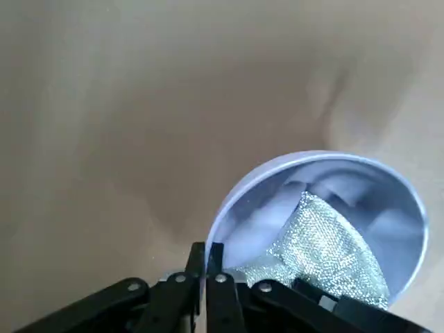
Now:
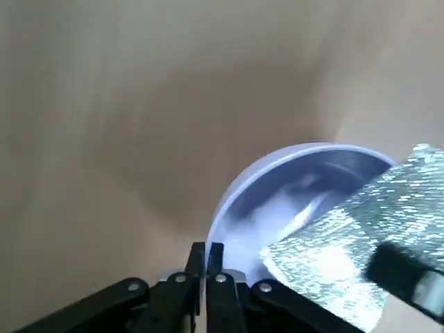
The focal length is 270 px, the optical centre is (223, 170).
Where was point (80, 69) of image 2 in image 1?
[72, 49]
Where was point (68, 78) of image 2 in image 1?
[60, 59]
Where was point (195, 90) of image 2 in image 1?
[195, 72]
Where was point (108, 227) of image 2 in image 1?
[106, 218]
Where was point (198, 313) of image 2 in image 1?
on the gripper
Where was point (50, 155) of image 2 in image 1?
[44, 142]
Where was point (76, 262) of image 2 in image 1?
[73, 255]
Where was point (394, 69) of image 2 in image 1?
[407, 47]
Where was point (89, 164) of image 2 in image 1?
[85, 151]
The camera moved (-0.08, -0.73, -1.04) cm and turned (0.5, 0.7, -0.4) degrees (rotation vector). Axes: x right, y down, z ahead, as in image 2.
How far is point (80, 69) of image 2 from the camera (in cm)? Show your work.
Match in image 1: (72, 49)
Lens distortion: small
With the camera's turn undone = (72, 49) rotated by (-0.5, -0.7, 0.4) degrees = (69, 50)
Disparity in y = 50 - 69 = -19 px
Pixels from centre = 50 - 170 = -120 px
Depth = (focal length * move down - pixels from centre * move ahead) / disparity = (270 * (-0.73) - (-120) * (-1.04)) / (-19) = (-197.1 - 124.8) / (-19) = -321.9 / (-19) = 16.9 cm
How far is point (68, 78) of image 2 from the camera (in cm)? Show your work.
Match in image 1: (60, 59)
Lens distortion: small
With the camera's turn undone = (60, 59) rotated by (-0.5, -0.7, 0.4) degrees = (57, 60)
Disparity in y = 60 - 78 = -18 px
Pixels from centre = 60 - 170 = -110 px
Depth = (focal length * move down - pixels from centre * move ahead) / disparity = (270 * (-0.73) - (-110) * (-1.04)) / (-18) = (-197.1 - 114.4) / (-18) = -311.5 / (-18) = 17.3 cm
